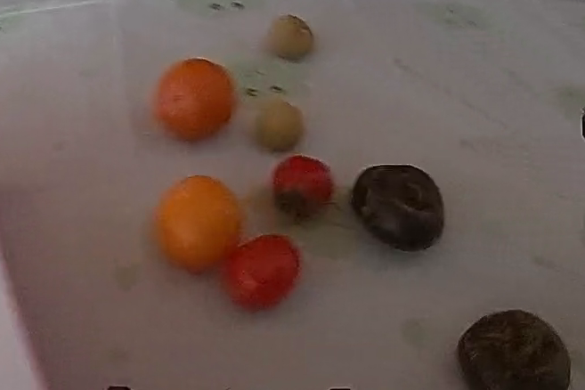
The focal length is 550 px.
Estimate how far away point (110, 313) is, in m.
0.206
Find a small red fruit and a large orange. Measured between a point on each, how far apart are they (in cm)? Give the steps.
Small red fruit: pixel (257, 273), depth ~ 20.0 cm
Large orange: pixel (198, 217), depth ~ 20.4 cm
Difference across the image ~ 3.0 cm
Depth difference = 20.4 - 20.0 = 0.4 cm
Distance = sqrt(difference across the image**2 + depth difference**2) = sqrt(3.0**2 + 0.4**2) = 3.0 cm
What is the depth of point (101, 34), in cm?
31.2
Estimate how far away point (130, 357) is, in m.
0.196
